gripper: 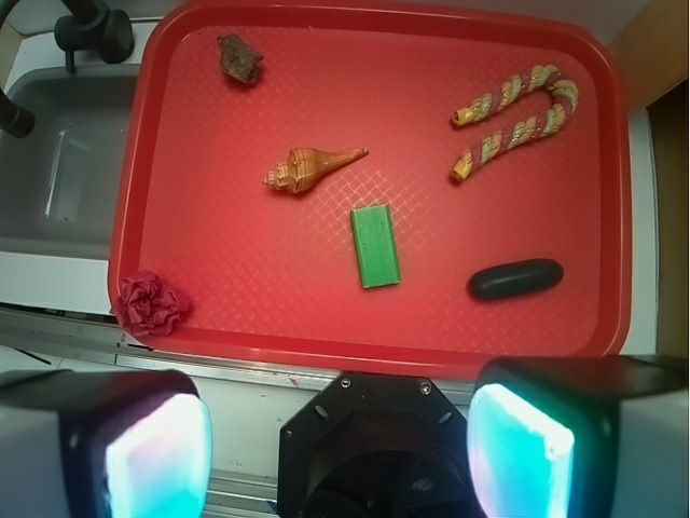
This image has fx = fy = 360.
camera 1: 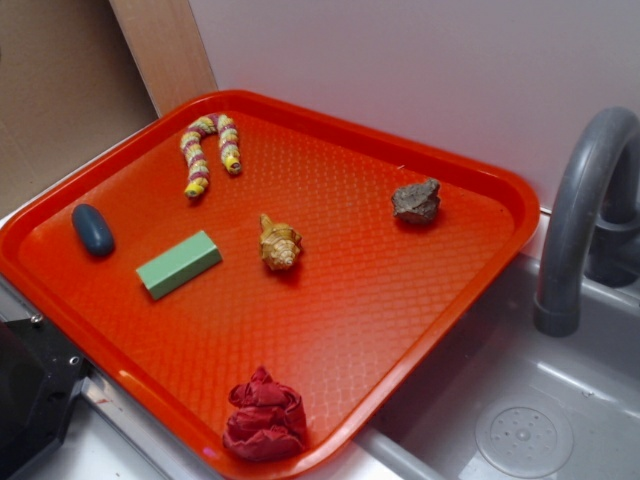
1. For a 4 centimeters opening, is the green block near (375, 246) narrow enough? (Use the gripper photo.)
yes
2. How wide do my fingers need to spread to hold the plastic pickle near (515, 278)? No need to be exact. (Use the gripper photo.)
3 centimeters
